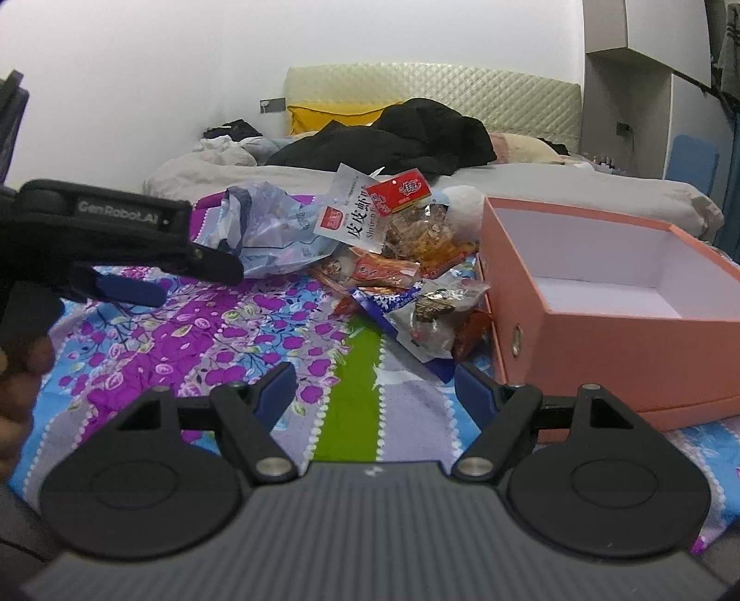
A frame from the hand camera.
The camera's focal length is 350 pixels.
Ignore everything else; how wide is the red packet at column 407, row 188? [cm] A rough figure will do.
~5 cm

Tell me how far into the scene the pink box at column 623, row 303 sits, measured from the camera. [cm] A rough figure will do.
~40 cm

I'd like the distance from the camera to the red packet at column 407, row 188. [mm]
~495 mm

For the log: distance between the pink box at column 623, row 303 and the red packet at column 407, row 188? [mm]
~365 mm

